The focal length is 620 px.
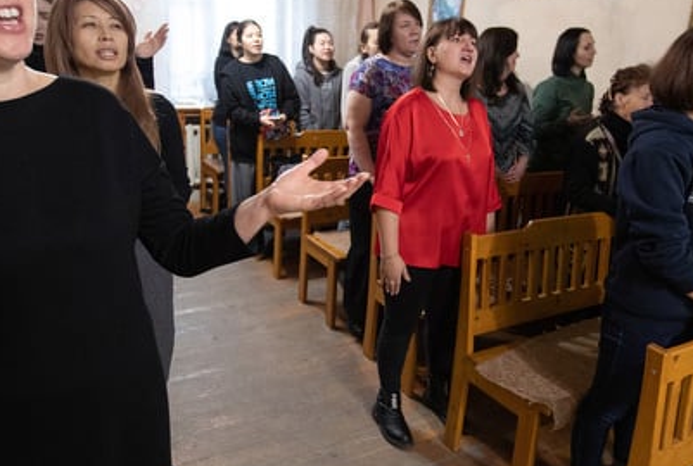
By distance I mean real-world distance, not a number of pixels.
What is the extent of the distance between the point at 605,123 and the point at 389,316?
3.87ft

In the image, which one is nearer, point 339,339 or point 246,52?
point 339,339

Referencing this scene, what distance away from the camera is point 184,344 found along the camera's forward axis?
2.80 meters

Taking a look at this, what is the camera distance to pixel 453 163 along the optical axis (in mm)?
1873

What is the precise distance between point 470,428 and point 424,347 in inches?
13.9

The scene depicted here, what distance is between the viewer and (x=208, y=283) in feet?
11.3

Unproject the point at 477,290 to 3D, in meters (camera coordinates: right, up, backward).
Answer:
(0.43, -0.19, -1.97)

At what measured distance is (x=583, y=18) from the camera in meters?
3.81

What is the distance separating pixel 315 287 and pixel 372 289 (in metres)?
0.93

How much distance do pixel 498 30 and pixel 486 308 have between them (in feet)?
3.91

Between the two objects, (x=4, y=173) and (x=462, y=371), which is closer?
(x=4, y=173)

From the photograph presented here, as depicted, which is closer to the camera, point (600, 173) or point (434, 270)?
point (434, 270)

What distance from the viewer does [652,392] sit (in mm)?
1208

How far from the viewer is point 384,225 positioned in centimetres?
191

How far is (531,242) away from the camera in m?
1.95

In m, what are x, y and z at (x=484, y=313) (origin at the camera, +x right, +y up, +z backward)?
(0.44, -0.26, -1.94)

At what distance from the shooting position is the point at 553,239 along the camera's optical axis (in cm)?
200

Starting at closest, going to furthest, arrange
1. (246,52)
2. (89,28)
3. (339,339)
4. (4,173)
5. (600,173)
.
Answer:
(4,173) → (89,28) → (600,173) → (339,339) → (246,52)

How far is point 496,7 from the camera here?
4490mm

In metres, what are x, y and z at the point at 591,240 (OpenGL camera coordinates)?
(0.86, -0.03, -2.11)

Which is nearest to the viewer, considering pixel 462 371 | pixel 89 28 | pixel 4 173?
pixel 4 173

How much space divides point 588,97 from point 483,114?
151 cm

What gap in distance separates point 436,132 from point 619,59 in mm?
2314
